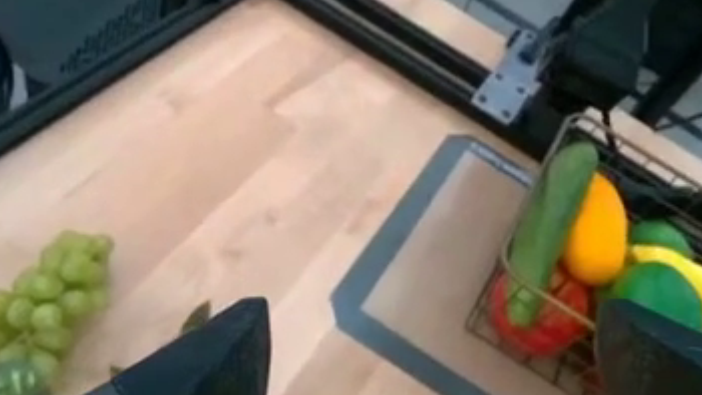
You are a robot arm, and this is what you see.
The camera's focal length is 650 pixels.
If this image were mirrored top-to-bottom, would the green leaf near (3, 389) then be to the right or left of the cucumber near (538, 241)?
left
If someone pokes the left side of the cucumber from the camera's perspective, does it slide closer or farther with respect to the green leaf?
farther
